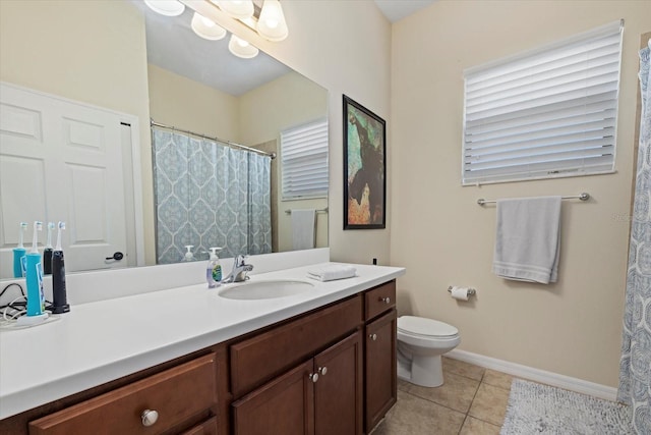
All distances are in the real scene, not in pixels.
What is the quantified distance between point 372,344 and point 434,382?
0.90 metres

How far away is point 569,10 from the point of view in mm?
1798

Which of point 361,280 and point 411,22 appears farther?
point 411,22

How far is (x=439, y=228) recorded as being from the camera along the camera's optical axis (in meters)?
2.31

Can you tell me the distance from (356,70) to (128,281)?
200 cm

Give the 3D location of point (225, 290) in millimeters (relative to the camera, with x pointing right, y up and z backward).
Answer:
(-391, -286, -1097)

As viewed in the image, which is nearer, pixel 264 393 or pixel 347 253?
pixel 264 393

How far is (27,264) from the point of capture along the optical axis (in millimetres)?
703

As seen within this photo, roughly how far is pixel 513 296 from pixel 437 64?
189 cm

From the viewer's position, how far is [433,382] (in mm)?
1861

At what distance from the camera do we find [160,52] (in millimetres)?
1115

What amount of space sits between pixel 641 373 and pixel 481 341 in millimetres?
908

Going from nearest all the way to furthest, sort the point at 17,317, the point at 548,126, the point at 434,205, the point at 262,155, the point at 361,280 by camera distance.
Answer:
the point at 17,317
the point at 361,280
the point at 262,155
the point at 548,126
the point at 434,205

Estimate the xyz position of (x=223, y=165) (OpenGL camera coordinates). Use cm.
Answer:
(-49, 25, -134)

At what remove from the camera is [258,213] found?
4.91ft

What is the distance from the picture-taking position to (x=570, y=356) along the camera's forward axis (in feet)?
5.97

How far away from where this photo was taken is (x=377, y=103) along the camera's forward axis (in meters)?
2.39

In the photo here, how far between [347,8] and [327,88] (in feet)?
2.24

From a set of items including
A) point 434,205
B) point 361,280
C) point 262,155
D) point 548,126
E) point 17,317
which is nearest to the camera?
point 17,317

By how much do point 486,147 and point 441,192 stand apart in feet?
1.48

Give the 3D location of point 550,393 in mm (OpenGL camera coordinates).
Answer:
(1413, -1103, -1762)

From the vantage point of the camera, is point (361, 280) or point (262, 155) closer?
point (361, 280)

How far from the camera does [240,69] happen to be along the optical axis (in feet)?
4.63
